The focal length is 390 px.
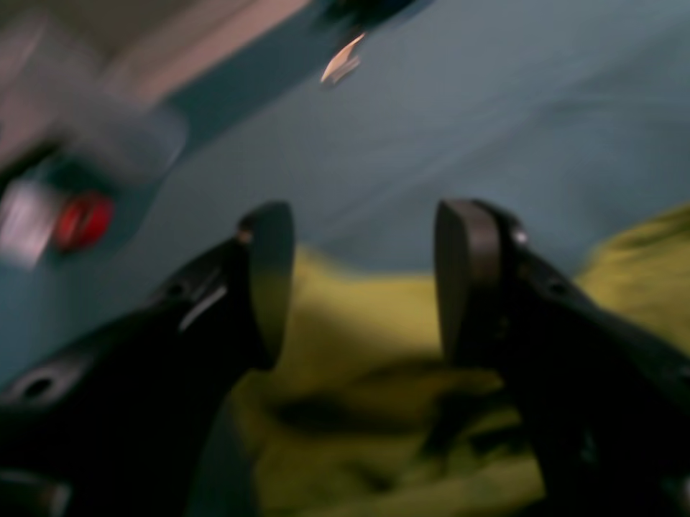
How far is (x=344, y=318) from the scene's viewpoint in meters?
0.187

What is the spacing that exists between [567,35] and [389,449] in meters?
0.349

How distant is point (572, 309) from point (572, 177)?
0.242 m

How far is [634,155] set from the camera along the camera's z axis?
25.6 cm

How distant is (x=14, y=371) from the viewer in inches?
14.00

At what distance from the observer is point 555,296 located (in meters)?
0.072

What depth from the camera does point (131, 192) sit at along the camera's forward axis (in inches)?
15.68

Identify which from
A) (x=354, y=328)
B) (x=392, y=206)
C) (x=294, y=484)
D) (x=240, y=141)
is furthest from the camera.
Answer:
(x=240, y=141)

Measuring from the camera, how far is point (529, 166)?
0.280 metres

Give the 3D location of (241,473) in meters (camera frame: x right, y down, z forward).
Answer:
(-0.069, 0.144, 0.265)

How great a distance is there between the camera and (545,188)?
269 mm

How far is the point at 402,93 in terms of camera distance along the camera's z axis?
1.134ft

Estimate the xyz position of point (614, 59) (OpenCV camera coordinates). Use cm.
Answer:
(21.2, -15.7, 29.0)

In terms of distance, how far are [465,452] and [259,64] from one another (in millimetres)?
408

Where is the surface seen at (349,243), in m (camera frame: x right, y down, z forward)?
(0.004, -0.012, 0.305)

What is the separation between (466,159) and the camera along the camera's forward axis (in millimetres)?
300

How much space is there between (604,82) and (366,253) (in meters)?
0.226

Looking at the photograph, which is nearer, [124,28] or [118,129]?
[118,129]

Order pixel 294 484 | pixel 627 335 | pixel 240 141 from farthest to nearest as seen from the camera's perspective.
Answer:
pixel 240 141 > pixel 294 484 > pixel 627 335

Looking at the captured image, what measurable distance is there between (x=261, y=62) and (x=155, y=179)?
164 mm

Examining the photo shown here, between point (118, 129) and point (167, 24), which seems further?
point (167, 24)

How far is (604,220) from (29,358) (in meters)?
0.472
